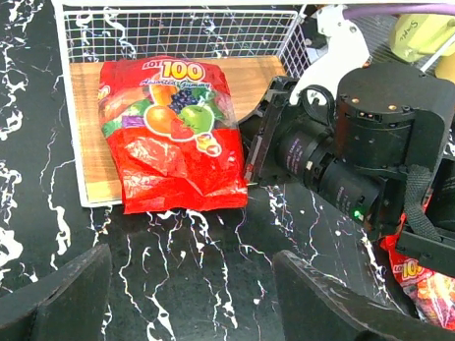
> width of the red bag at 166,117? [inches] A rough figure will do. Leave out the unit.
5
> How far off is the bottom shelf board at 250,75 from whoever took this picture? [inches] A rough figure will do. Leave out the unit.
20
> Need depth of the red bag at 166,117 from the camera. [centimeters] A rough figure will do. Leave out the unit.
39
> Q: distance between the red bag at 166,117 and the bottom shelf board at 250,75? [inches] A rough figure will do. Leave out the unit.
7
